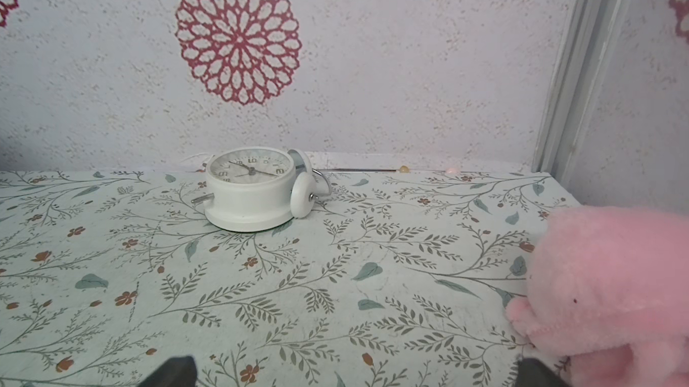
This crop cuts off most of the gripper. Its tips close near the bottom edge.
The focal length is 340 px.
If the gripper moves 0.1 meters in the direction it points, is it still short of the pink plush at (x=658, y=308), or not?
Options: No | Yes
No
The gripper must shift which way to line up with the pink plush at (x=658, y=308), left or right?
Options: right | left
right
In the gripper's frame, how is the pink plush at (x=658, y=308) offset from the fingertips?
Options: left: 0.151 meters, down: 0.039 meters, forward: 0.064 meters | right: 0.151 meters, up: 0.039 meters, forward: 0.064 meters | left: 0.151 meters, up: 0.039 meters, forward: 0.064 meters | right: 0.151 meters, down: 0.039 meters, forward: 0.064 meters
right: 0.151 meters, down: 0.039 meters, forward: 0.064 meters
